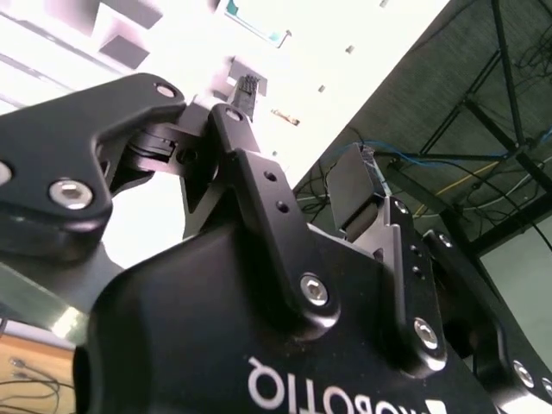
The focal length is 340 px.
Now determine: point column 116, row 52 or point column 392, row 131, which is farther from the camera? Reply in plain English.
My answer is point column 392, row 131.
Now determine: point column 153, row 221 or point column 502, row 202, which is farther from the camera? Reply in plain English.
My answer is point column 502, row 202.
Now determine: point column 329, row 69 or point column 178, row 204, which is farther from the camera? Reply in plain English.
My answer is point column 178, row 204.
How far is point column 17, row 87 from where the picture was taken? Reply in plain English.
About 27.0 cm.
